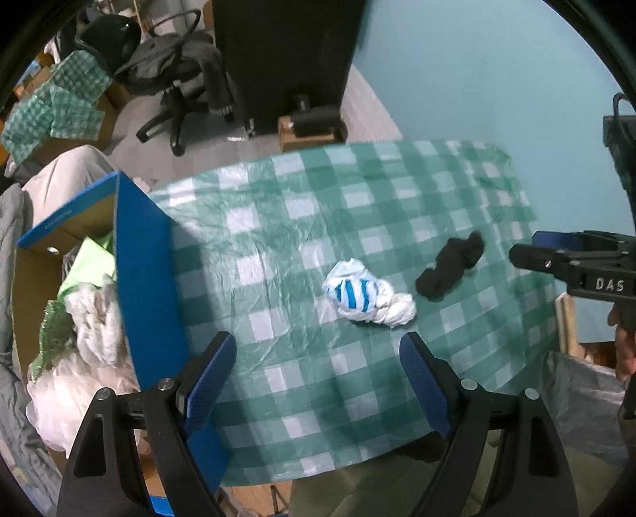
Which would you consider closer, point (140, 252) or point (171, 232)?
point (140, 252)

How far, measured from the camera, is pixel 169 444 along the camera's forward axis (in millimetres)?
45

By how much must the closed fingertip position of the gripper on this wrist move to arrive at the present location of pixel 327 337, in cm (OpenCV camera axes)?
(1.2, 3.7, 11.7)

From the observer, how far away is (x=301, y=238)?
267 millimetres

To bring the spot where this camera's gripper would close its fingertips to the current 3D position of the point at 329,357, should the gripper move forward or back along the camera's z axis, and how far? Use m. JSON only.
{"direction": "forward", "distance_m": 0.112}

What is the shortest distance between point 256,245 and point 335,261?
8.8 cm

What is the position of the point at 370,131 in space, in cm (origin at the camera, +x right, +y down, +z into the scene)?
(21.3, -53.8, 84.2)

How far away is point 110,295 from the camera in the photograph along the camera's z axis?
12.1 centimetres

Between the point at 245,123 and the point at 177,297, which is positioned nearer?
the point at 177,297

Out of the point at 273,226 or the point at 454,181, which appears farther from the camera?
the point at 454,181

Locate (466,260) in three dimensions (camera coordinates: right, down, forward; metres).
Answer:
(0.167, -0.008, 0.236)

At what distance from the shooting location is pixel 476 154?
1.070ft

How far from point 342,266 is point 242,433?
21.4 cm

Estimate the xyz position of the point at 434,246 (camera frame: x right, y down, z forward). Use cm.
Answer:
(14.8, -2.7, 28.1)

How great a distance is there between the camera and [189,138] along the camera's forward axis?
1059 millimetres

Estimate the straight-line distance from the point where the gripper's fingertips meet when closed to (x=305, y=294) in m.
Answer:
0.125

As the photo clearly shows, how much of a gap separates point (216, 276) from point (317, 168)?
0.582 feet

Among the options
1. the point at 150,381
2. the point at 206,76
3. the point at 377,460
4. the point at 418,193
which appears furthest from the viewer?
the point at 206,76

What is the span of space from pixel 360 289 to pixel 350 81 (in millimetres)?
1025

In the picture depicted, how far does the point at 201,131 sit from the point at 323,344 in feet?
4.368

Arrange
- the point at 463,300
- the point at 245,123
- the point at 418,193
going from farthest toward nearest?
the point at 245,123, the point at 418,193, the point at 463,300

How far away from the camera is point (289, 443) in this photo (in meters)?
0.217

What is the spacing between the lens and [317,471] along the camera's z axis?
0.210 m

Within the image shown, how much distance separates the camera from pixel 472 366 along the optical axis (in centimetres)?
25.1

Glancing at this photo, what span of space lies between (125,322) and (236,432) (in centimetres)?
17.3

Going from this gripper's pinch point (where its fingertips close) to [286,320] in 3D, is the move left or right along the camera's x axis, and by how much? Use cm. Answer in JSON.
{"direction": "left", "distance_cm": 3.1}

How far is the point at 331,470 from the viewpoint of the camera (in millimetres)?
211
